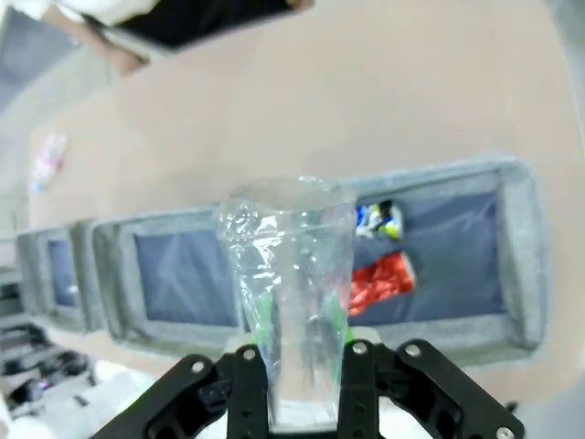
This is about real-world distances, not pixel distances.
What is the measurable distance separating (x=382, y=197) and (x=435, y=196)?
6.8cm

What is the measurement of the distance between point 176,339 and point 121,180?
0.310 metres

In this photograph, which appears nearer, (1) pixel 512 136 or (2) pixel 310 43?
(1) pixel 512 136

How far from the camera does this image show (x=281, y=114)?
1.503 ft

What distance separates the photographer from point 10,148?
2332mm

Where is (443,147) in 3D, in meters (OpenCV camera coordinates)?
(0.193, -0.100, 0.385)

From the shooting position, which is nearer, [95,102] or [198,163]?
[198,163]

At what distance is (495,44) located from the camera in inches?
13.60

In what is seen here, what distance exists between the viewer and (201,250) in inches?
20.12

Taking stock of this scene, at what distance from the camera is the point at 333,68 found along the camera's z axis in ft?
1.405

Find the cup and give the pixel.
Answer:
(292, 273)

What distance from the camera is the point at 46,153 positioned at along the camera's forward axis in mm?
622

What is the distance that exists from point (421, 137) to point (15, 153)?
3339 mm

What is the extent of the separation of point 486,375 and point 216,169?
496 mm

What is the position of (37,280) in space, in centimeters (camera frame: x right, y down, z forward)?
(-63.7, 13.4, 66.9)

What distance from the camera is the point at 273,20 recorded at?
1.486 feet

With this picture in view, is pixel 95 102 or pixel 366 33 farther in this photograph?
pixel 95 102

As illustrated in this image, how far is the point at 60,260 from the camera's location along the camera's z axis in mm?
663
